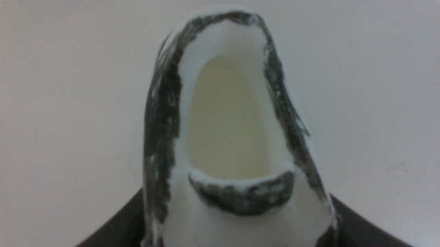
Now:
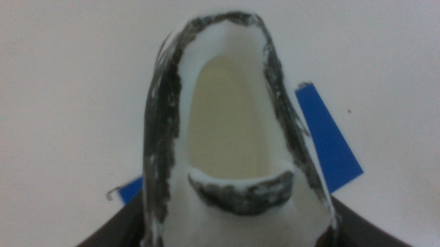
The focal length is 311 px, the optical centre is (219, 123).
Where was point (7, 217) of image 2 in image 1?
out of view
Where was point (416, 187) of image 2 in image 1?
out of view
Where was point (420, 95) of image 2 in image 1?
out of view
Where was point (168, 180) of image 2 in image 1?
on the gripper
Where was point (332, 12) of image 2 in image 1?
out of view
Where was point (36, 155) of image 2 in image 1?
out of view
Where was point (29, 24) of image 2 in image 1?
hidden
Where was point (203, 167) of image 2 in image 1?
moved
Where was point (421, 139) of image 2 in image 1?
out of view
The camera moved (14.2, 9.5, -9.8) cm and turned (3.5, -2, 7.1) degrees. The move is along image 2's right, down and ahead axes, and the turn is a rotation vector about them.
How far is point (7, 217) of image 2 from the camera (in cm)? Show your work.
In image 1: out of view, so can't triangulate
Depth ≈ 24.8 cm
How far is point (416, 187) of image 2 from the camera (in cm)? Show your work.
In image 1: out of view, so can't triangulate
Depth ≈ 30.0 cm
